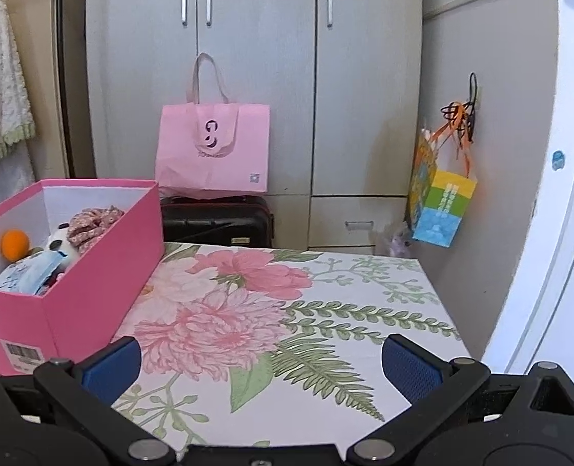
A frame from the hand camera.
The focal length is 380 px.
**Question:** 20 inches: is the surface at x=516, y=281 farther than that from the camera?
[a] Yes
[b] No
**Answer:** a

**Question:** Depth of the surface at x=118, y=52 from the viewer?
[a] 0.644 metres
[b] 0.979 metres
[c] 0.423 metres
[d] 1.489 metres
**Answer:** b

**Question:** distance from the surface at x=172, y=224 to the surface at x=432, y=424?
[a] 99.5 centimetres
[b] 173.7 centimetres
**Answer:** a

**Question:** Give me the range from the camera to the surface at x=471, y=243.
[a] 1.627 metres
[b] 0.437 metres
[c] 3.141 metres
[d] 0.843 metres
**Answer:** d

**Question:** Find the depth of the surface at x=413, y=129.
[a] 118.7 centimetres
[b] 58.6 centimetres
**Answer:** a

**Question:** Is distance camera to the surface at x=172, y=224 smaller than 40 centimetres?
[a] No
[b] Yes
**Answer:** a

